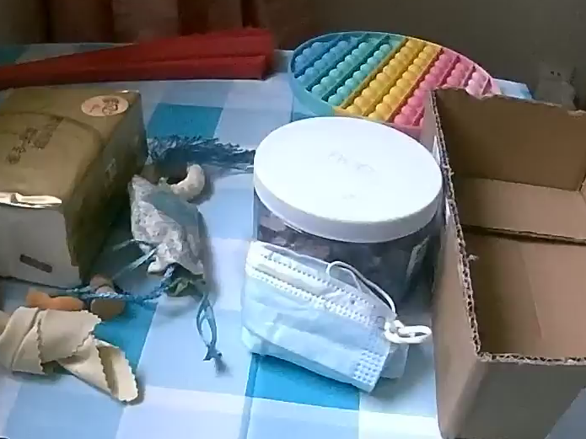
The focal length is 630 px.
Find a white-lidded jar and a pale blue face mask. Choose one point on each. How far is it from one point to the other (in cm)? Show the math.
White-lidded jar: at (343, 206), depth ≈ 28.4 cm
Pale blue face mask: at (322, 316), depth ≈ 28.2 cm
Offset in the image plane ≈ 5.1 cm
Depth offset = 28.4 - 28.2 = 0.2 cm
Straight-line distance = √(offset in the image plane² + depth offset²) = √(5.1² + 0.2²) = 5.1 cm
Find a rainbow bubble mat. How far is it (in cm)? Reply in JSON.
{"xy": [381, 76], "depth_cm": 51.3}
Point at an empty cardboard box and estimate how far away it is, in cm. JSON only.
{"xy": [558, 265], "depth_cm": 35.0}
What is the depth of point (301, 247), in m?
0.30
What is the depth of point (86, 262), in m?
0.34
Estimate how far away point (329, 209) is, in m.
0.28
